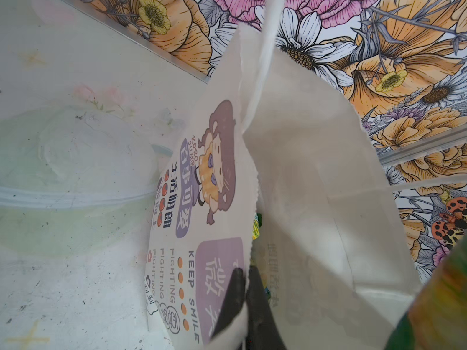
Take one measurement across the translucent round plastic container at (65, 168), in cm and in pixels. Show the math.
Actual span ~ 19.0 cm
Edges: (70, 106), (70, 254)
Span in pixels = 254 - 106 = 148 px
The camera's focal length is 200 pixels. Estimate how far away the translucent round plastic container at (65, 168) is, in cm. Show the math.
Depth = focal length * actual span / span in pixels = 200 * 19.0 / 148 = 25.7 cm
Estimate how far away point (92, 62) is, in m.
0.325
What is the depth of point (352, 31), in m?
0.388
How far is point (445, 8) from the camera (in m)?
0.350
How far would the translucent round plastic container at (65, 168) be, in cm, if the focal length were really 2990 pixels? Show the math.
Depth = focal length * actual span / span in pixels = 2990 * 19.0 / 148 = 383.9 cm
